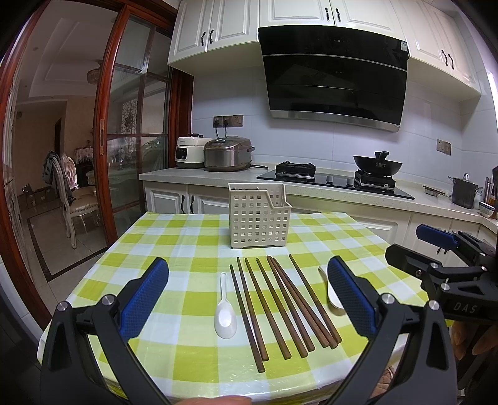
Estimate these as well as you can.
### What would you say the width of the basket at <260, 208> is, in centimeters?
Around 14.4 centimeters, I'd say.

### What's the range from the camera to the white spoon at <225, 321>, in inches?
9.2 inches, roughly.

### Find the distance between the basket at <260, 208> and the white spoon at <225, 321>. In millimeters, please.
Around 262 millimeters.

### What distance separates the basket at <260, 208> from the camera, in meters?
Around 0.437 meters.

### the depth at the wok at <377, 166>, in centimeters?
Looks like 79.0 centimeters.

